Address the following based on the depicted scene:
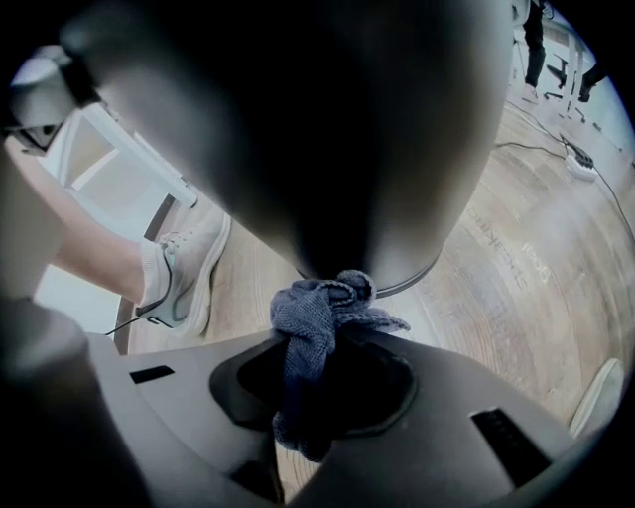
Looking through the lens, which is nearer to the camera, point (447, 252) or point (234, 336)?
point (447, 252)

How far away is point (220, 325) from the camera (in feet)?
0.698

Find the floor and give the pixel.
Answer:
(516, 247)

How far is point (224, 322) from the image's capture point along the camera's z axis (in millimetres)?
213

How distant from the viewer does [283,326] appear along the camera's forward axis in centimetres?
8.5

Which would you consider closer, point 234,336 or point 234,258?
point 234,336

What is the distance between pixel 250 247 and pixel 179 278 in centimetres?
13.5

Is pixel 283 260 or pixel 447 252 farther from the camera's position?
pixel 283 260

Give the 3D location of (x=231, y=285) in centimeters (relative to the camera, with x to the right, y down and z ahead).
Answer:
(-15.2, 6.2, 24.5)

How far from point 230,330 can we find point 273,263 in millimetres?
130

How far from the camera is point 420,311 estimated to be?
0.127 metres

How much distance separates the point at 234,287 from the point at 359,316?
0.228 metres

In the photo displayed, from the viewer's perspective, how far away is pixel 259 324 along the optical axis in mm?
191

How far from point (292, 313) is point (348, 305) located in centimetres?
3.8

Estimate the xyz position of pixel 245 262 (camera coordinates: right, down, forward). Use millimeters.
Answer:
(-128, 21, 257)

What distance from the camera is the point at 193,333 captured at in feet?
0.647

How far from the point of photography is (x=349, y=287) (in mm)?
100

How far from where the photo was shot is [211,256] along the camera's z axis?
0.903 ft
